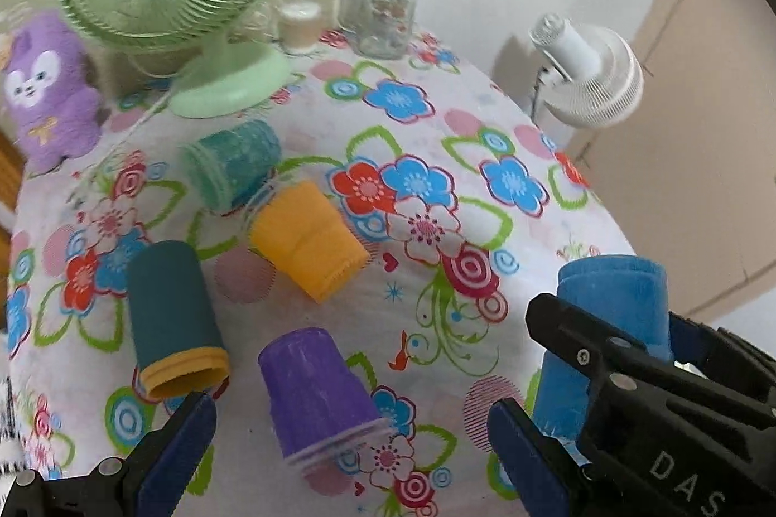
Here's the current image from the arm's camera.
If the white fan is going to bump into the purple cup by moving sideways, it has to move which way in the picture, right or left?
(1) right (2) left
2
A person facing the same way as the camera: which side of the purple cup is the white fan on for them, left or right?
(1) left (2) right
2
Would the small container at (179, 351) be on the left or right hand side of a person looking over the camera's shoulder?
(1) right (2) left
2
